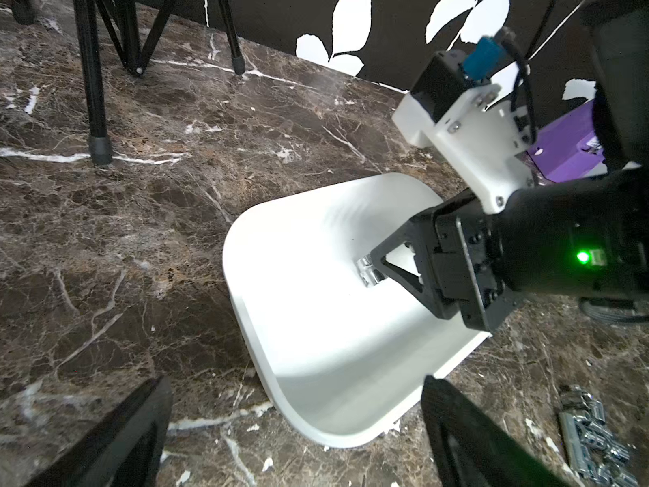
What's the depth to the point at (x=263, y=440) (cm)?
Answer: 19.4
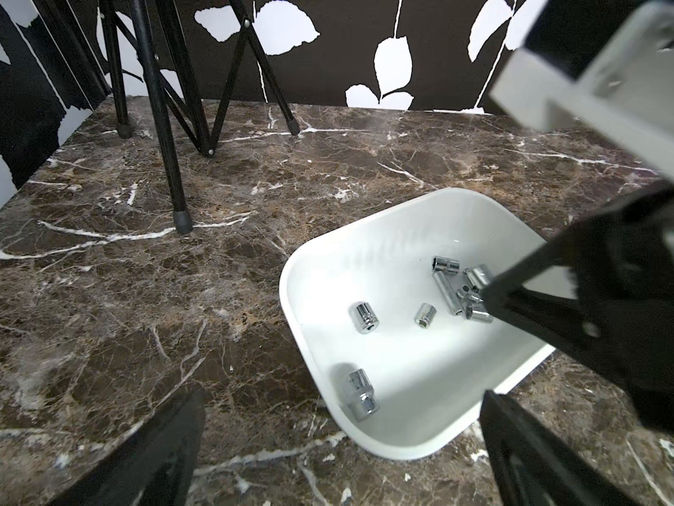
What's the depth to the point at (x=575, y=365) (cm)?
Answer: 26.0
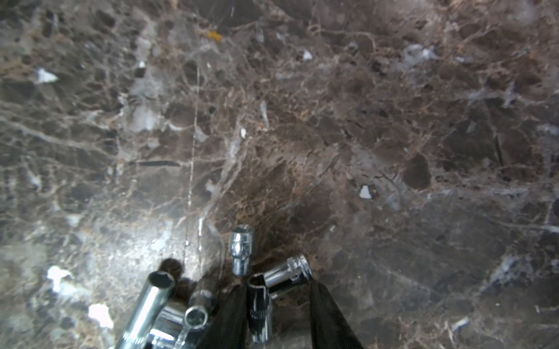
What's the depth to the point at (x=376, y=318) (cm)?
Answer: 10.8
